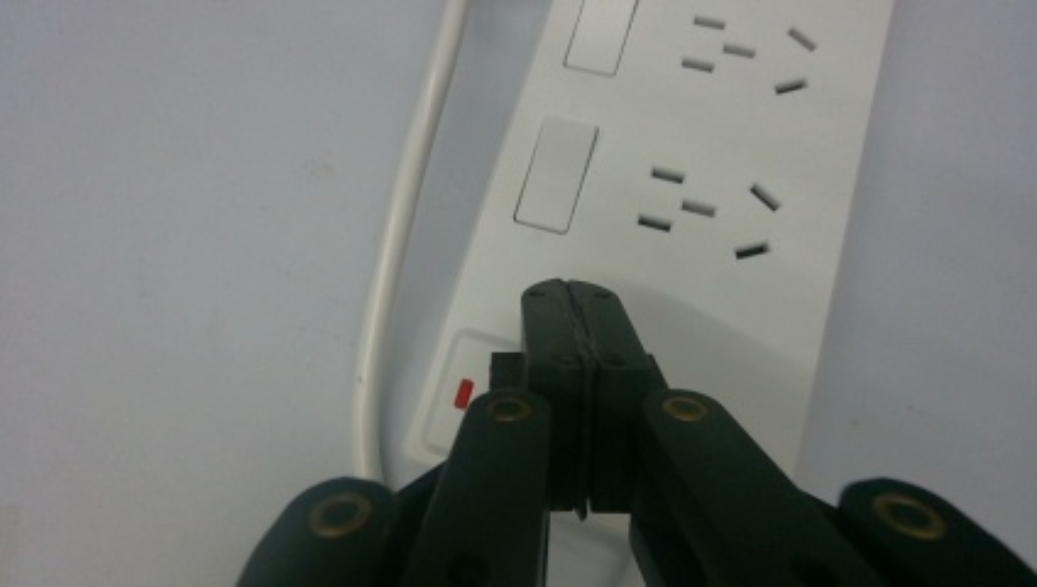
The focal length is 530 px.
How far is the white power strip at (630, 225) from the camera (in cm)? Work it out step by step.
Actual span ≈ 8.2 cm
Edge pixels: (488, 196), (835, 269)
Span in the image = sqrt((835 - 488)^2 + (269 - 196)^2) = 355 px
Depth = focal length * actual span / span in the image = 530 * 8.2 / 355 = 12.2 cm
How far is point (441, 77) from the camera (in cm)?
14.2
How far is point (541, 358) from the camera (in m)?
0.079
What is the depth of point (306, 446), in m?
0.147
